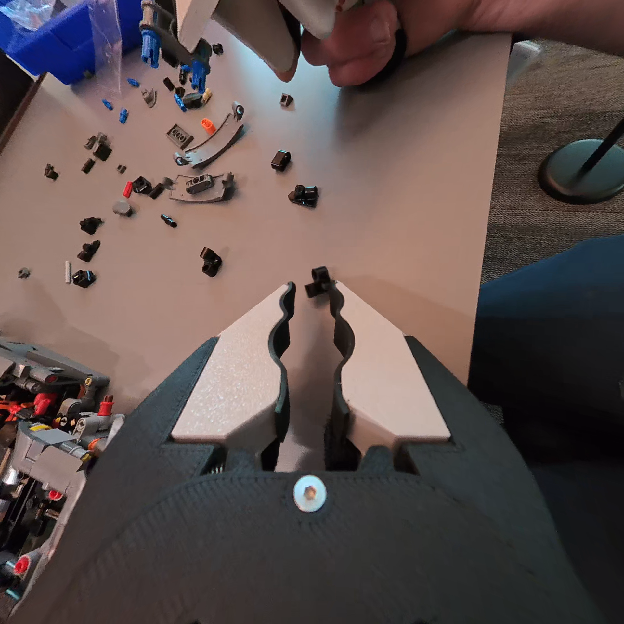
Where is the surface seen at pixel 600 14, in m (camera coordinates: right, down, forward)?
(0.172, -0.177, 0.156)

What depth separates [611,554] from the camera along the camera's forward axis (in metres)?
0.229

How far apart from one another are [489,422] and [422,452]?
0.069 ft

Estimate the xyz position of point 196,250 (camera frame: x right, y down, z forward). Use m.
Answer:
(-0.089, -0.048, 0.203)

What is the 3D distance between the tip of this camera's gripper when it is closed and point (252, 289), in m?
0.048

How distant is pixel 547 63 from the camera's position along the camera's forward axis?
105.7 cm

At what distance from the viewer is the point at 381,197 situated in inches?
6.60

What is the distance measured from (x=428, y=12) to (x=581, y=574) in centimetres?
45.4

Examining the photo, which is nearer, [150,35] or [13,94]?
[150,35]

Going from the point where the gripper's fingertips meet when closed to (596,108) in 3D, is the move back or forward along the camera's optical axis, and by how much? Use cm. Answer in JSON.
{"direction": "forward", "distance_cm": 80.1}

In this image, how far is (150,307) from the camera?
0.200 meters

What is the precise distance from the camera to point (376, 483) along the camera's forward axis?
0.165ft

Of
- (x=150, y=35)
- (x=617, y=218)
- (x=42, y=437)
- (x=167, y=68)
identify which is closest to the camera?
(x=150, y=35)

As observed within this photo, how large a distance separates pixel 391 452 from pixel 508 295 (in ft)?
1.258

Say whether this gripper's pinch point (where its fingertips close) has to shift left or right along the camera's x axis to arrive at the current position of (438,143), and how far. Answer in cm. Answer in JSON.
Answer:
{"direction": "right", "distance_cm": 8.0}

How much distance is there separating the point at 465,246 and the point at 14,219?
1.491 feet

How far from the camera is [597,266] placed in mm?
302

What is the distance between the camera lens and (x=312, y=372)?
0.150 m

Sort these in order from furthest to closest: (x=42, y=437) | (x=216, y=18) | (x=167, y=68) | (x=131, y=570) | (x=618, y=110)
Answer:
(x=618, y=110) → (x=167, y=68) → (x=42, y=437) → (x=216, y=18) → (x=131, y=570)

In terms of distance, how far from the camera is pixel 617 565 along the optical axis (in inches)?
8.89

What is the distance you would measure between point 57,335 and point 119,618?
0.876 feet

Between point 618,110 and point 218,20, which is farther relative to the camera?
point 618,110

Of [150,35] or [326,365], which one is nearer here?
[150,35]

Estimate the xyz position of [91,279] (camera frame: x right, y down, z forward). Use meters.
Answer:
(-0.189, -0.028, 0.225)

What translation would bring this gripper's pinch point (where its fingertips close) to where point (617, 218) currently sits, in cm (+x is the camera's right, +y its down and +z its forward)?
(97.7, -28.5, 68.7)

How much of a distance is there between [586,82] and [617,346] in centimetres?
136.3

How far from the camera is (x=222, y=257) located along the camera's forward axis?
193 millimetres
